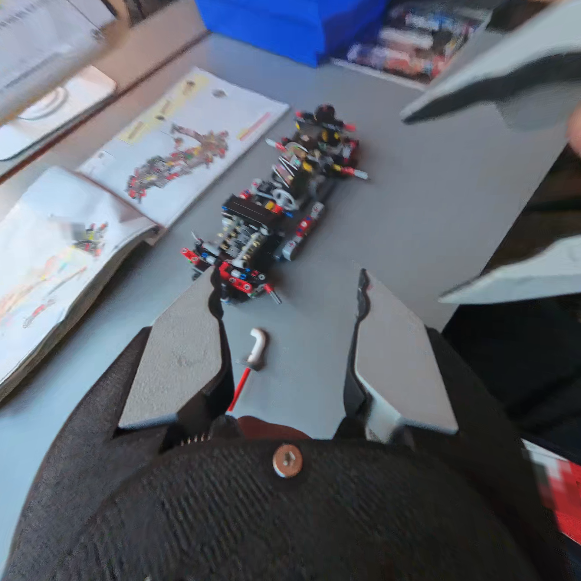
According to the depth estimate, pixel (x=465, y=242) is 24 cm from the camera.
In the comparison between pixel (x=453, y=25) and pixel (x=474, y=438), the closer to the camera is pixel (x=474, y=438).
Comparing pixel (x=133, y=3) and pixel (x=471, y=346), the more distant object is pixel (x=133, y=3).
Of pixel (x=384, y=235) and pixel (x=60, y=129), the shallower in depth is pixel (x=384, y=235).
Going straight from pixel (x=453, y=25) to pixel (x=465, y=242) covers 39 cm.
